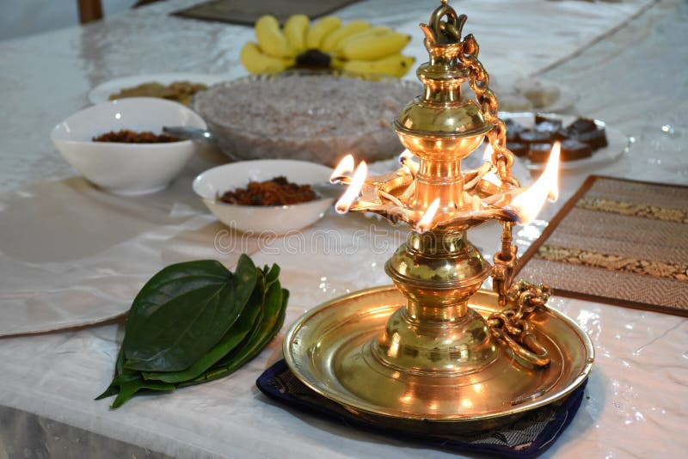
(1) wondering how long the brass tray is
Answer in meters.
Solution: Roughly 0.23 m.
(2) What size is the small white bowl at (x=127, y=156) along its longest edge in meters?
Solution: I'd put the small white bowl at (x=127, y=156) at 0.16 m.
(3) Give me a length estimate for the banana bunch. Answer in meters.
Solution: 0.25 m end to end.
